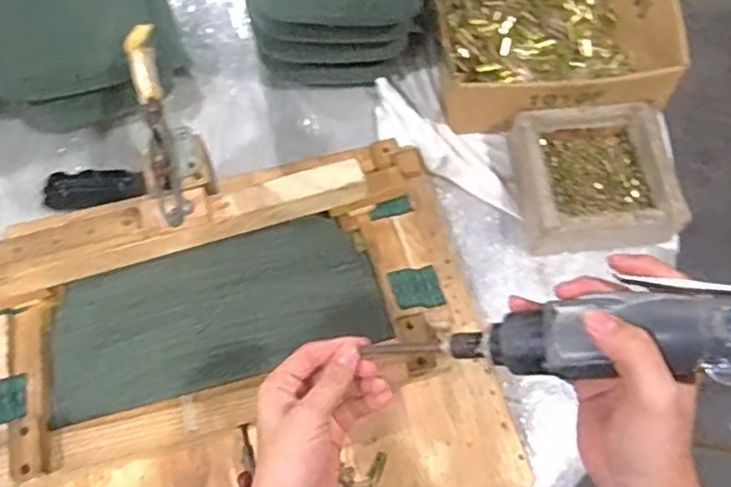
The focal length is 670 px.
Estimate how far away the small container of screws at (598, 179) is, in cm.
81.0
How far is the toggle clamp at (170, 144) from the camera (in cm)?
72.2
